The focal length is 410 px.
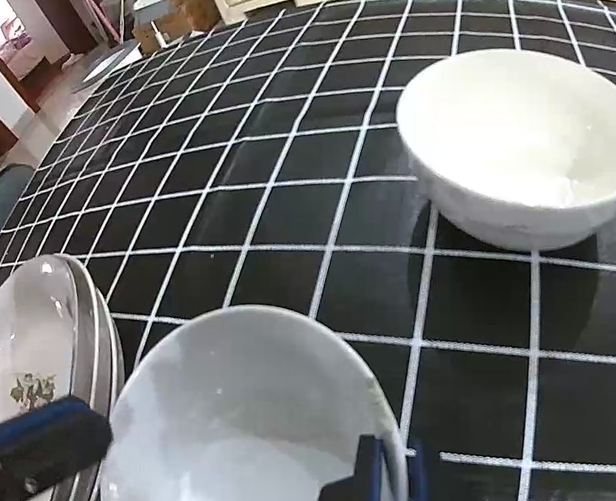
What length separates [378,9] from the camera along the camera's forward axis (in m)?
0.376

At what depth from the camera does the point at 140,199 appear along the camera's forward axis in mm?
305

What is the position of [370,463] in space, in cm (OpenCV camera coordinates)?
(1.4, 5.3, 9.1)

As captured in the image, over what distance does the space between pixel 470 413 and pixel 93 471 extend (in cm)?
17.0

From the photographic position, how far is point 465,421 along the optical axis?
142 millimetres

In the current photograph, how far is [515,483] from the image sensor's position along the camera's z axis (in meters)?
0.121

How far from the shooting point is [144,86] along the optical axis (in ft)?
1.496

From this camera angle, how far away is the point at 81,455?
0.109 metres

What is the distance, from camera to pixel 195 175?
0.293 metres

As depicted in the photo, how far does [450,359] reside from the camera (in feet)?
0.520

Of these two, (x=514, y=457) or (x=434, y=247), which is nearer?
(x=514, y=457)

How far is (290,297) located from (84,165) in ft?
1.093

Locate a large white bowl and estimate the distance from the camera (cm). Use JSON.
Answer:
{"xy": [523, 149], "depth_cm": 19.2}

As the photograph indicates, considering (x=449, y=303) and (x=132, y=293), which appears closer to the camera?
(x=449, y=303)

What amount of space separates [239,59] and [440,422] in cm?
39.0

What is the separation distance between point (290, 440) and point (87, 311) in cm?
11.9

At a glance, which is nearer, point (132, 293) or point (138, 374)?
point (138, 374)

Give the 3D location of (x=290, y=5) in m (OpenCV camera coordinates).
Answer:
(-0.134, -1.057, 1.540)
